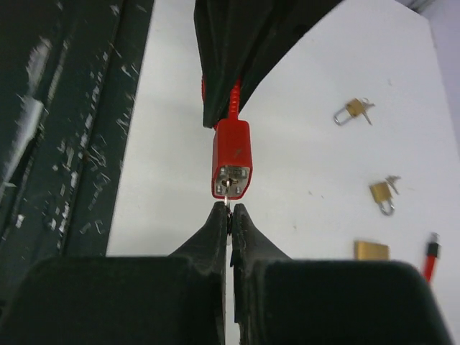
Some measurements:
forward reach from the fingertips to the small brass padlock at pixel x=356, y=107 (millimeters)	342
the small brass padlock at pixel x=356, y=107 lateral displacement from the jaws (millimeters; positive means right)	+226
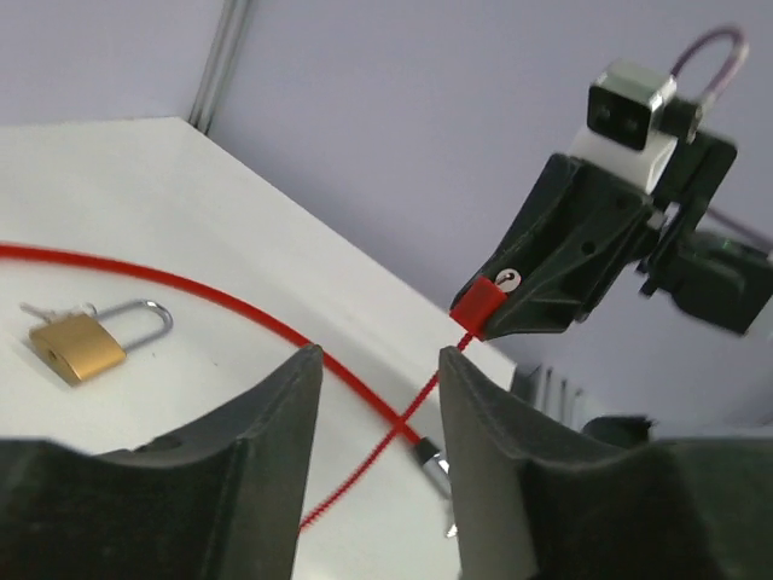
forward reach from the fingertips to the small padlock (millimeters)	130
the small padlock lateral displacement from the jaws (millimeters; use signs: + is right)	-250
